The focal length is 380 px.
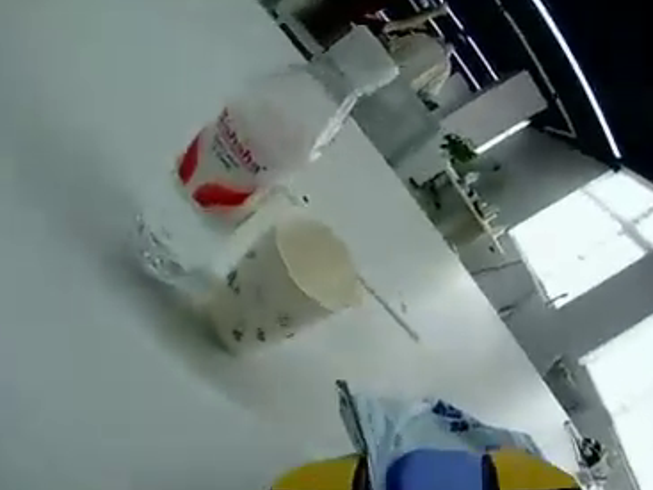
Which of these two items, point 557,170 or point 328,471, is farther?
point 557,170

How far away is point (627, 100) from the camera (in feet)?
8.999

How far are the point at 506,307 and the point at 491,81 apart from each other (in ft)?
17.024

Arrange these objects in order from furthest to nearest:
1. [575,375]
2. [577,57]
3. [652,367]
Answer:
1. [577,57]
2. [575,375]
3. [652,367]

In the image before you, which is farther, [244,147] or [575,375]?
[575,375]

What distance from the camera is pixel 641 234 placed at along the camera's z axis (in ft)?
8.781

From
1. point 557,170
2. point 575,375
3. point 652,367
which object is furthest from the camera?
point 557,170

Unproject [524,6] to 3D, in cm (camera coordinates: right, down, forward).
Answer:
(223.1, -320.3, 363.7)

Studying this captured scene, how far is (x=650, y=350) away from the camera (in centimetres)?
183.4

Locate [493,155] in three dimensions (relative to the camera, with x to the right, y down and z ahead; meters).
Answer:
(2.651, -1.529, 5.602)

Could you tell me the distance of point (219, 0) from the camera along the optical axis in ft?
2.062

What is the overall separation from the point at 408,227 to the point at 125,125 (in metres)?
0.630

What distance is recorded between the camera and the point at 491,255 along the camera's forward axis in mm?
3248

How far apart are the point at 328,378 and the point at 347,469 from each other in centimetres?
20.1

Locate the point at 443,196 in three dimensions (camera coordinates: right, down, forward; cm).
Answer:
(129.5, -55.7, 405.0)

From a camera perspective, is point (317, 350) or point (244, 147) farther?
point (317, 350)

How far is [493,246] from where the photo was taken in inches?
126.63

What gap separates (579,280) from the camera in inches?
113.91

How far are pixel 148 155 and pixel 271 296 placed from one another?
0.168m

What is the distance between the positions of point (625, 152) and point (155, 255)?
498.7 cm

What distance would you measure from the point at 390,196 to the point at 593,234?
3519 mm

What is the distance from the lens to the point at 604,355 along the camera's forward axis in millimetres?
2125

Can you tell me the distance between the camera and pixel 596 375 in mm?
2056
